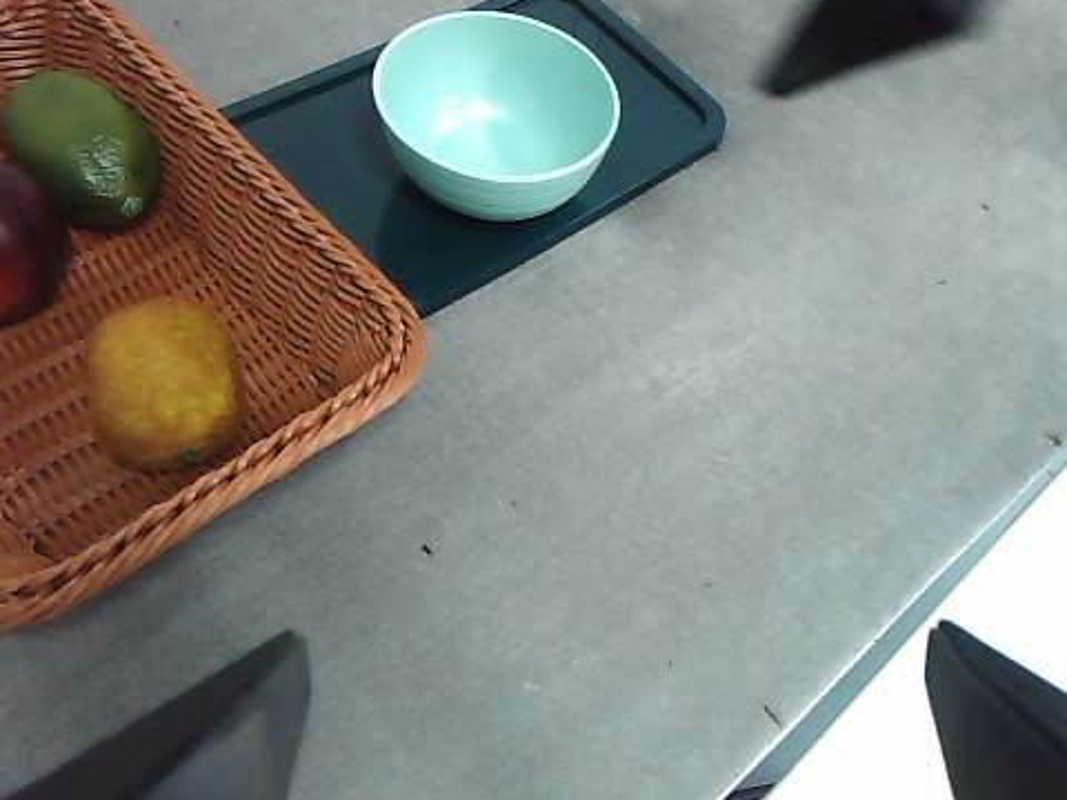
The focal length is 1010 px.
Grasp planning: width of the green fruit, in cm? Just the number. 4.8
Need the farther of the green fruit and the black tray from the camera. black tray
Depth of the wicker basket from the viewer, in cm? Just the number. 43.3
